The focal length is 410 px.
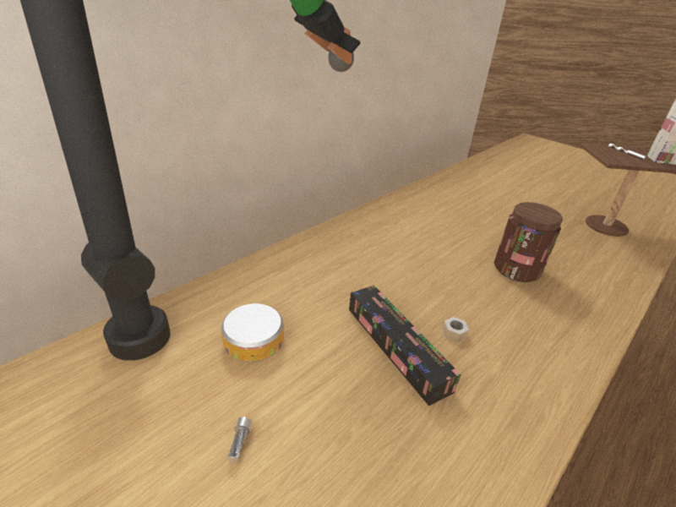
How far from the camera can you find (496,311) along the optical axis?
0.67 meters

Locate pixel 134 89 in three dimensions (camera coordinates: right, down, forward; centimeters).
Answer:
(-33.8, -27.2, 67.8)

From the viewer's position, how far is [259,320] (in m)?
0.57

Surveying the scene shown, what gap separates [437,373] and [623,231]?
67.2 centimetres

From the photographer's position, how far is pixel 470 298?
689 millimetres

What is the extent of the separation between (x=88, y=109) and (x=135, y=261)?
0.17 m

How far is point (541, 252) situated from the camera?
2.274ft

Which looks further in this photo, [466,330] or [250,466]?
[466,330]

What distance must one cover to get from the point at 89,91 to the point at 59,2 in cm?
7.1

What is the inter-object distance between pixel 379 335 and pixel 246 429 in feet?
0.71

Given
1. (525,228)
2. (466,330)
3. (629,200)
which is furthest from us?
(629,200)

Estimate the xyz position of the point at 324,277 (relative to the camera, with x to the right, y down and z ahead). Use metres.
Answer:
(-0.024, 0.042, 0.713)

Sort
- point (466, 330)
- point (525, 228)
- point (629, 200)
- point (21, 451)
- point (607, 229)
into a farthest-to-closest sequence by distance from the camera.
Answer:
point (629, 200) → point (607, 229) → point (525, 228) → point (466, 330) → point (21, 451)

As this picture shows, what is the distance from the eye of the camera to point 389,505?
0.41 metres

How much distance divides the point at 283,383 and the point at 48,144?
1.674ft

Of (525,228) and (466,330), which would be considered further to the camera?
(525,228)

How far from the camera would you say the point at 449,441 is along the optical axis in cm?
47.1

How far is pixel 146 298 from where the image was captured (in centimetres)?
53.0

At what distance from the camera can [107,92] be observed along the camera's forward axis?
651 millimetres

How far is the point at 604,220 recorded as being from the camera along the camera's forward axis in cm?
92.4

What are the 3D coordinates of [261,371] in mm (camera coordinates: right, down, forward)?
(-101, 156, 538)

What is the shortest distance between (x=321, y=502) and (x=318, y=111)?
835mm
